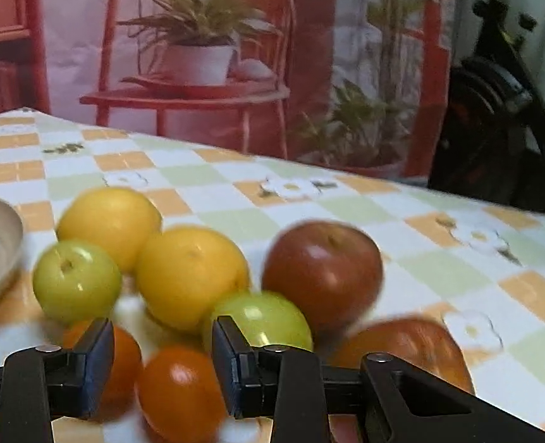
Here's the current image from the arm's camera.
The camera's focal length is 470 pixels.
- Tell me if pixel [539, 21] is farther away than the checked-cloth bench near [501, 280].
- yes
- Is pixel [243, 424] at less than 360 mm from the camera?
- yes
- how far the checked-cloth bench near [501, 280] from pixel [539, 21]
Answer in millimetres. Roughly is fine. Answer in a sentence.
- distance from the checked-cloth bench near [501, 280] to pixel [539, 21] is roughly 1339 mm
- How much distance separates the camera from pixel [340, 318] in millimetres? Roughly is fine. Tell me briefly.
- In camera coordinates, pixel [340, 318] has a depth of 225 mm.
- What depth does the camera see pixel [55, 128] at in millimetres? Roughly is fine. Tell me briefly.
- The depth of pixel [55, 128] is 553 mm.
- Check the photo: how much farther is pixel [118, 312] than pixel [98, 339] in millimetres? Roughly is fine. Answer in a sentence.
- The additional distance from the camera to pixel [118, 312], beyond pixel [98, 339], is 141 mm.
- How far is pixel [118, 312] to pixel [490, 51] in millimetres? Roughly is fine. Answer in a sentence.
- Measured point to point, pixel [118, 312] and pixel [490, 51] are 1281 mm apart.
